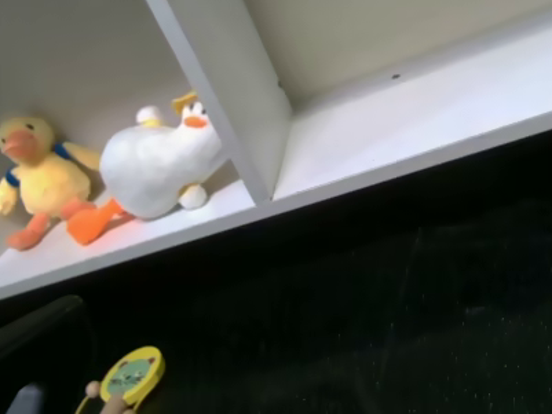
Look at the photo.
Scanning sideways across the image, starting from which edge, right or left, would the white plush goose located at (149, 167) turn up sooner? Left.
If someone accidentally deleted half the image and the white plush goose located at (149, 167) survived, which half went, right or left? Right.
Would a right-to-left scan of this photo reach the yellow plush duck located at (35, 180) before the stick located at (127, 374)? No.
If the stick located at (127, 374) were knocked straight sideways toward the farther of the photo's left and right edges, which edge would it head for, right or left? Right.
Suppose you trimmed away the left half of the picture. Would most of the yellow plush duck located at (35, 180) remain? No.
